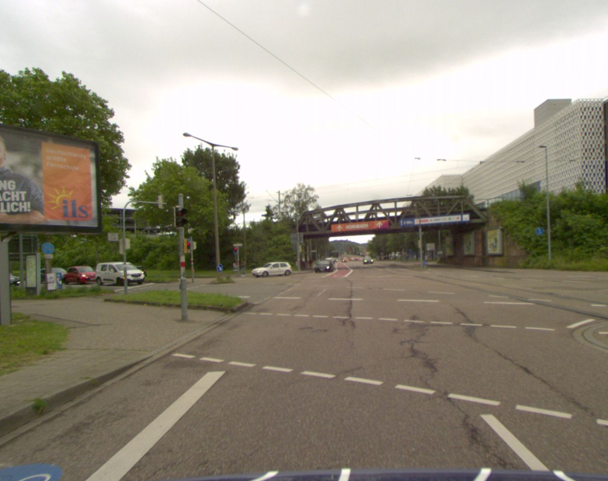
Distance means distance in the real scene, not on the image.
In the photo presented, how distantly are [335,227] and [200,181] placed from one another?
20.0m

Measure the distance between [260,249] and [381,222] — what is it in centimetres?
1712

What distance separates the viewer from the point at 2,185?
11932mm

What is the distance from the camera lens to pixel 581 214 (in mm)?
32968

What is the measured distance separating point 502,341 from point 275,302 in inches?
416

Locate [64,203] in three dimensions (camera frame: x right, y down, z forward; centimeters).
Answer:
(-683, -103, 1292)

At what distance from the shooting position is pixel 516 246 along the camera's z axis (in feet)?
121

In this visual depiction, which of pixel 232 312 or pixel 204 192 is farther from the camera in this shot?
pixel 204 192

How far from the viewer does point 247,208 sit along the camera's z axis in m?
58.6

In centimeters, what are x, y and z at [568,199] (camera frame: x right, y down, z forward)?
(2519, -391, 3706)

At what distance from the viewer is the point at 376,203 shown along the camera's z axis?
5461 cm

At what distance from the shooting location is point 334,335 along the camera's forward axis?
8.95 metres

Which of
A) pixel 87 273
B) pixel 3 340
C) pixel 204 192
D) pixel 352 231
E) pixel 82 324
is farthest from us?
pixel 352 231

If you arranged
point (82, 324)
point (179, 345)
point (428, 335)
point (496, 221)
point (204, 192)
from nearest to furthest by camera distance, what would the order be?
point (428, 335) < point (179, 345) < point (82, 324) < point (496, 221) < point (204, 192)

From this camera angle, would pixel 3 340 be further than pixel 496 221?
No

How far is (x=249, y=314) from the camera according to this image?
13.5m

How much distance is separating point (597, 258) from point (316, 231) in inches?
1500

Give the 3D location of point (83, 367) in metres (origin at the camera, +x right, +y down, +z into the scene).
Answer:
(-3.61, 2.12, 7.21)

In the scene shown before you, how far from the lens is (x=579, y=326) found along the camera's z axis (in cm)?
845

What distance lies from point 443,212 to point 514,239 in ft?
41.6

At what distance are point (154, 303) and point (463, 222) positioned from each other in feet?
141

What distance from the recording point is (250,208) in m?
58.4

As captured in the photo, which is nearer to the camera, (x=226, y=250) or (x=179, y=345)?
(x=179, y=345)
